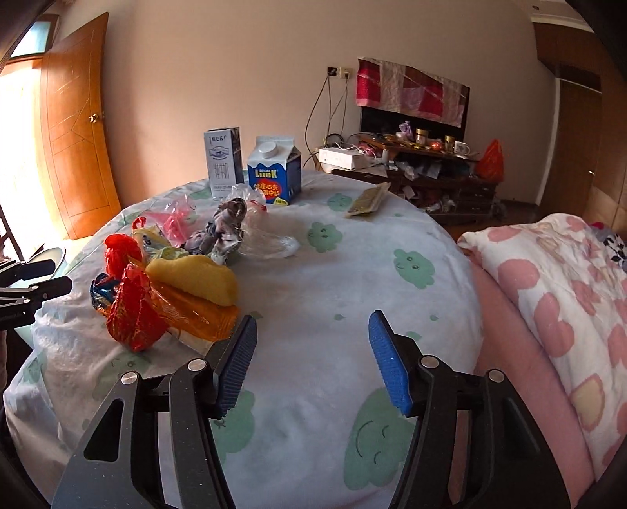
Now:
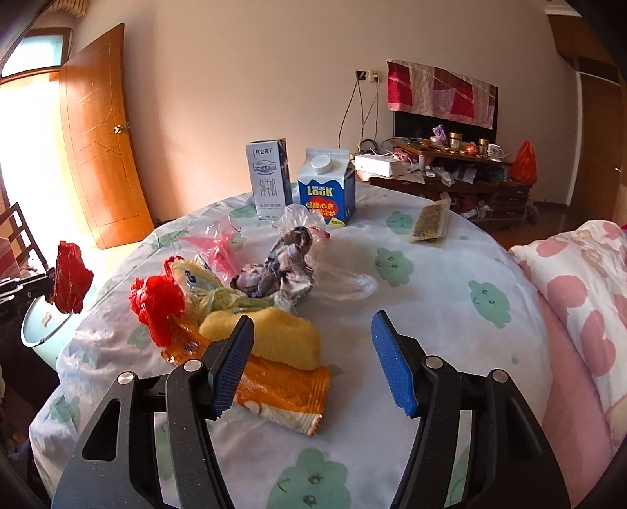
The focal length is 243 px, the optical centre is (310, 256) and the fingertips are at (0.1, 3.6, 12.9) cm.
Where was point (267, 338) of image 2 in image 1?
[191, 276]
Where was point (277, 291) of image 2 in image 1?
[212, 249]
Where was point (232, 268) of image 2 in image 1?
[184, 237]
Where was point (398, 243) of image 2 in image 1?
[333, 218]
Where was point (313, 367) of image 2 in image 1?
[226, 304]
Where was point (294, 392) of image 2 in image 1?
[207, 323]
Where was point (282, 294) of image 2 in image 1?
[215, 250]
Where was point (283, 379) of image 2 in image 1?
[200, 310]
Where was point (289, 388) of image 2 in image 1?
[204, 319]
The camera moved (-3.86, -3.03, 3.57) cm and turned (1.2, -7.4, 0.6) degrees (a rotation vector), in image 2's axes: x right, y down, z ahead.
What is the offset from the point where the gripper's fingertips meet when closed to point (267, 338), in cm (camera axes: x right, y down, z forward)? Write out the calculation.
In image 1: (191, 276)
Lens distortion: small
Without the rotation = (191, 276) rotated by (-1.2, 7.4, -0.6) degrees = (228, 281)
Disparity in y = 281 - 338 = -57 px
Pixels from centre = 281 - 256 = 25 px
Depth = (focal length · move down - pixels from centre · move ahead) / disparity = (243 · (-3.03) - 25 · 3.57) / (-57) = (-736.29 - 89.25) / (-57) = -825.54 / (-57) = 14.5 cm
Right of the camera ≈ -2.7 cm
Down from the camera ≈ 5.1 cm
From the fingertips = (right, down, depth) - fingertips = (-2.7, 5.1, 14.5) - (0.1, 3.6, 12.9) = (-2.8, 1.5, 1.6) cm
Is that point where the fingertips would close? no
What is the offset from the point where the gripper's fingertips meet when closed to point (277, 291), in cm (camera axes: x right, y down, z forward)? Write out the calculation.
In image 1: (212, 249)
Lens distortion: small
Without the rotation = (212, 249) rotated by (-1.2, 7.4, -0.6) degrees = (247, 255)
Disparity in y = 255 - 291 = -36 px
Pixels from centre = 255 - 256 = -1 px
Depth = (focal length · move down - pixels from centre · move ahead) / disparity = (243 · (-3.03) - (-1) · 3.57) / (-36) = (-736.29 - (-3.57)) / (-36) = -732.72 / (-36) = 20.4 cm
Right of the camera = (x - centre x) · depth / focal length = (277 - 310) · 20.4 / 243 = -2.8 cm
Down from the camera = (y - centre y) · depth / focal length = (291 - 256) · 20.4 / 243 = 2.9 cm
From the fingertips = (right, down, depth) - fingertips = (-2.8, 2.9, 20.4) - (0.1, 3.6, 12.9) = (-2.9, -0.7, 7.5) cm
Is that point where the fingertips would close? no
